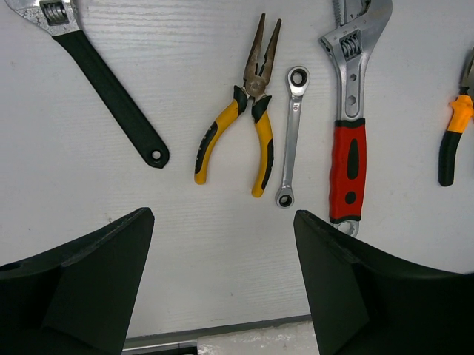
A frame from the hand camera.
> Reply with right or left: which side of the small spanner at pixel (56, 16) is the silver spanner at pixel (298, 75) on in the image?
Right
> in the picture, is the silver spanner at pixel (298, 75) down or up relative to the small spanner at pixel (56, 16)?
Down
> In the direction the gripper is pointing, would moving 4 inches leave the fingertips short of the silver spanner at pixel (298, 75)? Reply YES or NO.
YES
